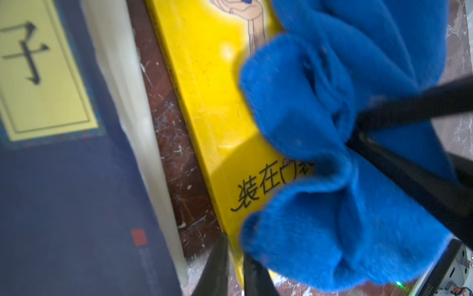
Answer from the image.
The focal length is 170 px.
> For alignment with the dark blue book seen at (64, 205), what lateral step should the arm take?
left by 7 centimeters
